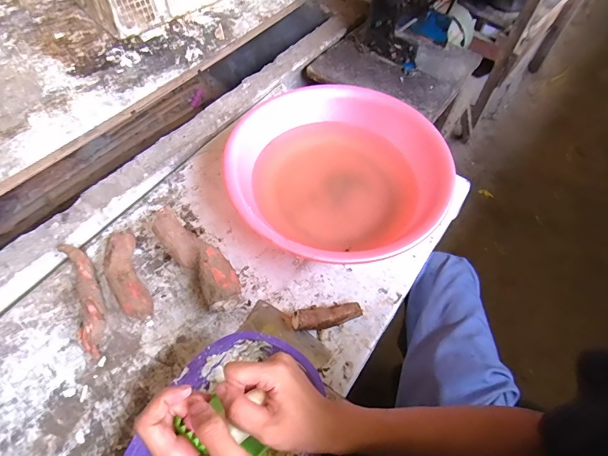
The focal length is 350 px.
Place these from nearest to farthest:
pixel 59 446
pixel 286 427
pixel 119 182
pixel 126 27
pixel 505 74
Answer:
1. pixel 286 427
2. pixel 59 446
3. pixel 119 182
4. pixel 126 27
5. pixel 505 74

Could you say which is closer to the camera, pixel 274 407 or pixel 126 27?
pixel 274 407

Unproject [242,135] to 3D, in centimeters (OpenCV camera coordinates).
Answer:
(-11.9, -18.0, 67.6)

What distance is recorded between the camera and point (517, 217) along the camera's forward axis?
146.6 centimetres

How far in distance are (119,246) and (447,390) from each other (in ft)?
1.948

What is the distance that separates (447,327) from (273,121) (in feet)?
1.710

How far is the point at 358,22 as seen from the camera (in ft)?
3.470

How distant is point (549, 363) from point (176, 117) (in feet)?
5.907

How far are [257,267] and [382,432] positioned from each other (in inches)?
14.59

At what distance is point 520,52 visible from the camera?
4.161ft

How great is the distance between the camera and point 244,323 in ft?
1.945

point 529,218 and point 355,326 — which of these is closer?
point 355,326

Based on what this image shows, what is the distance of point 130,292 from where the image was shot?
1.894ft

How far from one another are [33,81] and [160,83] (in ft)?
0.992

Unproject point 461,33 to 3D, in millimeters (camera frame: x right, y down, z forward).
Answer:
(515, -634, 1137)

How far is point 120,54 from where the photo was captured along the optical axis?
92.1 centimetres

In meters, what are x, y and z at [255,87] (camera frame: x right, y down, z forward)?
(-0.127, -0.365, 0.903)

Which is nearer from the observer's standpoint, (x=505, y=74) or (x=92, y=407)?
(x=92, y=407)

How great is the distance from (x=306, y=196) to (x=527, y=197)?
1333 mm

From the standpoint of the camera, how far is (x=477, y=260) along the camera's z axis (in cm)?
144.1

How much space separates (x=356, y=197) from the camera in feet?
2.381

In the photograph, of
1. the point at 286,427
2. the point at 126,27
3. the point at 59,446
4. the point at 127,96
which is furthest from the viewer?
the point at 126,27

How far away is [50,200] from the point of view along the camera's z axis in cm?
137.1
